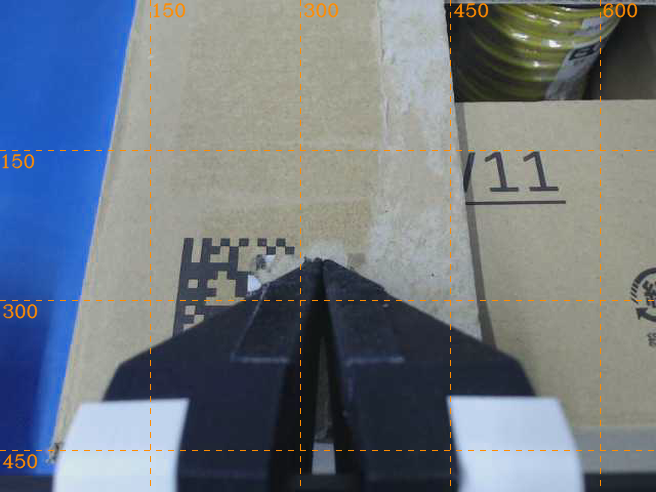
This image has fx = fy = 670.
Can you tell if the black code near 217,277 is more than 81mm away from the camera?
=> Yes.
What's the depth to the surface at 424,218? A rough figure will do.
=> 177mm.
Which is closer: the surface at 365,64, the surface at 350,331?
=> The surface at 350,331.
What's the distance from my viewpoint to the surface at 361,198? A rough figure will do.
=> 180mm.
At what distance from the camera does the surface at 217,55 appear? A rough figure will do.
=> 204mm.
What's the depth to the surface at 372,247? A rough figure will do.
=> 173mm.
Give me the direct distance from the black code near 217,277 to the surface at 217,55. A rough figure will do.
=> 76mm.
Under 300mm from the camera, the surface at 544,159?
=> Yes.
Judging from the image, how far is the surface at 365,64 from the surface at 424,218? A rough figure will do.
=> 56mm.
